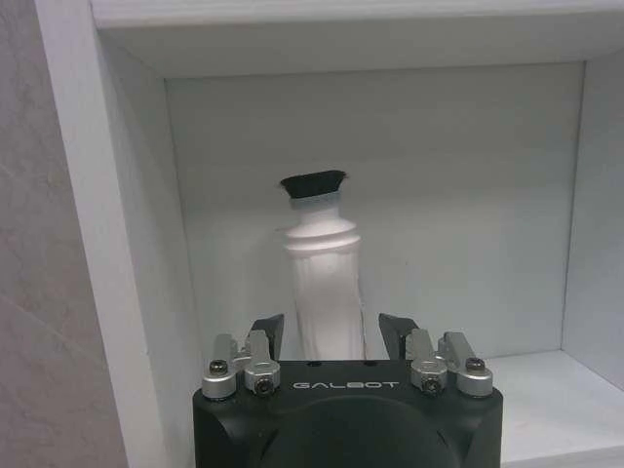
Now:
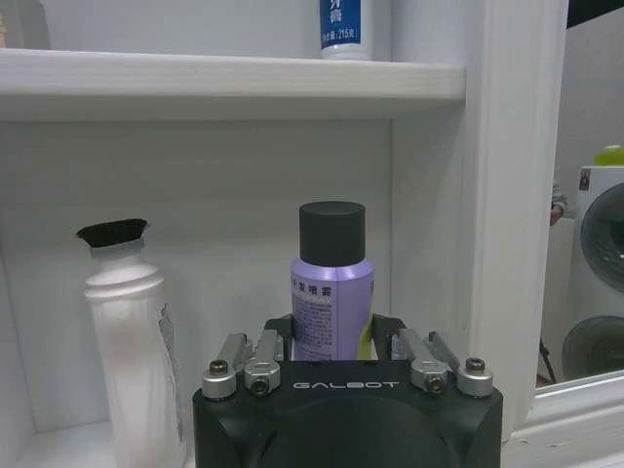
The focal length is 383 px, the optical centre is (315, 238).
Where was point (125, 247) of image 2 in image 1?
[323, 199]
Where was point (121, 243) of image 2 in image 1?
[321, 194]
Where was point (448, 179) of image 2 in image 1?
out of view
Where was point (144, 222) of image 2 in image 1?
[343, 174]
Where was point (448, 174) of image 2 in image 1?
out of view
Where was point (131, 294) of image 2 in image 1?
[334, 248]
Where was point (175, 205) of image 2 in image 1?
[345, 162]
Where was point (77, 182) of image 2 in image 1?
[251, 138]
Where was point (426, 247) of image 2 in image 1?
out of view
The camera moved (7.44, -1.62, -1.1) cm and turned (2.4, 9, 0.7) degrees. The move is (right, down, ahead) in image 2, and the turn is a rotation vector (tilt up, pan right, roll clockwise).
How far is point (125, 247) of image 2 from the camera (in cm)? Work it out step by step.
Same point in image 1: (323, 199)
Lens distortion: small
Corrected for the turn = (323, 199) rotated by (-2.4, -9, -0.7) degrees = (262, 215)
Shift in x = 262 - 125 = 137 px
Pixels from centre = 262 - 315 = -53 px
Depth = (focal length × move right - pixels from centre × move ahead) / shift = (383 × 7.44 - (-53) × (-1.1)) / 137 = (2849.52 - 58.3) / 137 = 2791.22 / 137 = 20.4 cm
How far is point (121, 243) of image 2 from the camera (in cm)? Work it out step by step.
Same point in image 1: (321, 194)
Lens distortion: small
Corrected for the turn = (321, 194) rotated by (-2.4, -9, -0.7) degrees = (260, 210)
Shift in x = 260 - 121 = 139 px
Pixels from centre = 260 - 315 = -55 px
Depth = (focal length × move right - pixels from centre × move ahead) / shift = (383 × 7.44 - (-55) × (-1.1)) / 139 = (2849.52 - 60.5) / 139 = 2789.02 / 139 = 20.1 cm
